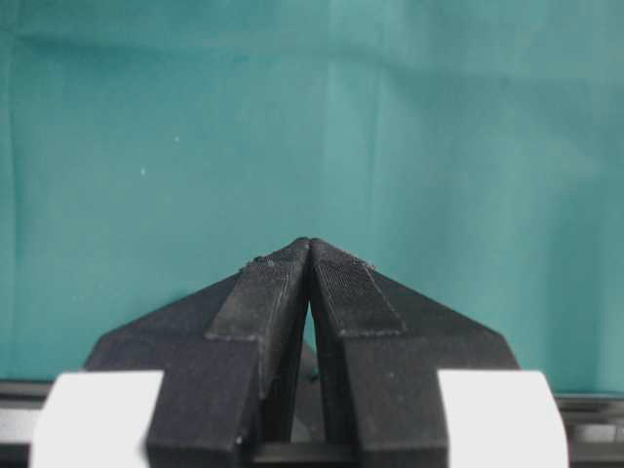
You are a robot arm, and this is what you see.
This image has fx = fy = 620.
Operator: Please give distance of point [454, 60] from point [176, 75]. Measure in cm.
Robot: ~19.4 cm
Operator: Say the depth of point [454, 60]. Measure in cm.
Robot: ~43.7 cm
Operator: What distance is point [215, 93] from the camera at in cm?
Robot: ~42.6 cm
